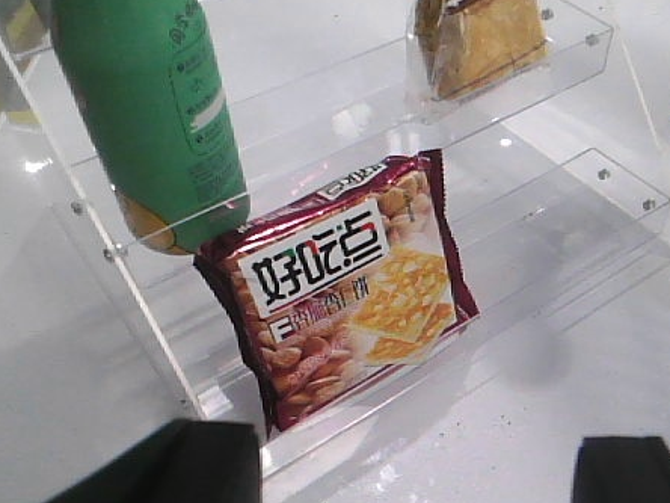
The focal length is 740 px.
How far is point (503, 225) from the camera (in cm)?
55.3
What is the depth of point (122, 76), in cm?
31.3
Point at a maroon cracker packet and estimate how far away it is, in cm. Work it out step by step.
Position in the image: (341, 287)
Opposite edges: (238, 339), (452, 237)
Size in pixels = √((452 - 238)² + (339 - 237)²) = 237 px
Real size ≈ 13.6 cm
Distance from the camera = focal length · real size / size in pixels = 740 · 13.6 / 237 = 42.5 cm
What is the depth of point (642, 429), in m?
0.437
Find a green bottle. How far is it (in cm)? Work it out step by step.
Position in the image: (130, 38)
Opposite edges: (87, 125), (222, 89)
Size in pixels = √((222 - 87)² + (125 - 89)²) = 140 px
Real size ≈ 6.2 cm
Distance from the camera = focal length · real size / size in pixels = 740 · 6.2 / 140 = 32.8 cm
